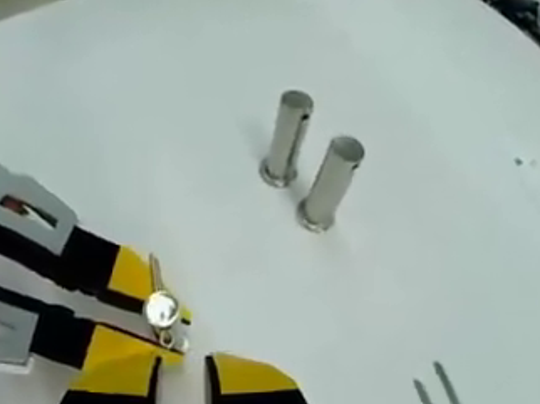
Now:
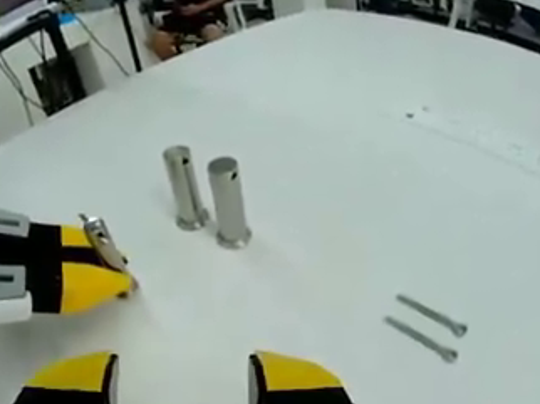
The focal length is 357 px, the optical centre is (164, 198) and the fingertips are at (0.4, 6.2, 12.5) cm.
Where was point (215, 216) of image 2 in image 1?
[309, 188]
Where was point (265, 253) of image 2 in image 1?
[339, 251]
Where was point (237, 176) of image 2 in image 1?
[355, 168]
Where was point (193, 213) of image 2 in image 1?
[283, 168]
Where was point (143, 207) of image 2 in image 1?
[228, 132]
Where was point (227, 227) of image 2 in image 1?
[315, 205]
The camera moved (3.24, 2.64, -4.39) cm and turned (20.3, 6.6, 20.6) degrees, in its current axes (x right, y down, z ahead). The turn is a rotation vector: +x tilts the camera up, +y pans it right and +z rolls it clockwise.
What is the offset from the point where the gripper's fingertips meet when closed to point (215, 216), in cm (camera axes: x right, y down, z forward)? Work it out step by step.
Match in image 1: (309, 188)
Lens distortion: too large to triangulate
Depth ≈ 24.4 cm
Right of the camera = (x - centre x) × depth / focal length = (215 - 164) × 24.4 / 357 = 3.5 cm
Down from the camera = (y - centre y) × depth / focal length = (216 - 198) × 24.4 / 357 = 1.2 cm
Offset = (right, down, depth) - fingertips = (3.5, 1.2, 24.4) - (0.4, 6.2, 12.5) = (3.1, -5.0, 11.9) cm
Would the fingertips close on that exact spot? no
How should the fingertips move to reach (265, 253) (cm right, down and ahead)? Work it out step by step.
Match in image 1: (339, 251)
Lens distortion: too large to triangulate
Depth ≈ 23.6 cm
Right of the camera ≈ 7.0 cm
Down from the camera ≈ 3.8 cm
Offset = (right, down, depth) - fingertips = (7.0, 3.8, 23.6) - (0.4, 6.2, 12.5) = (6.6, -2.4, 11.1) cm
Would the fingertips close on that exact spot? no
